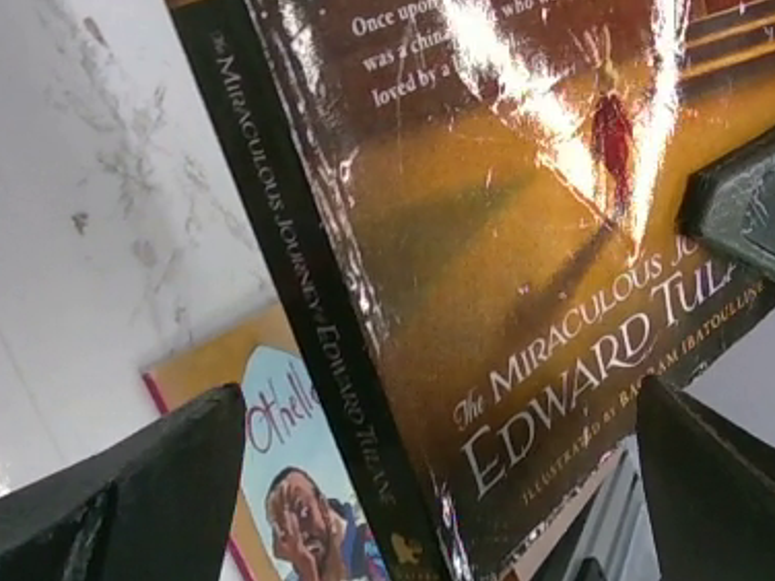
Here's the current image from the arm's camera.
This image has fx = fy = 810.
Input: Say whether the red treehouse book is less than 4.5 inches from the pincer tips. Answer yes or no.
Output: yes
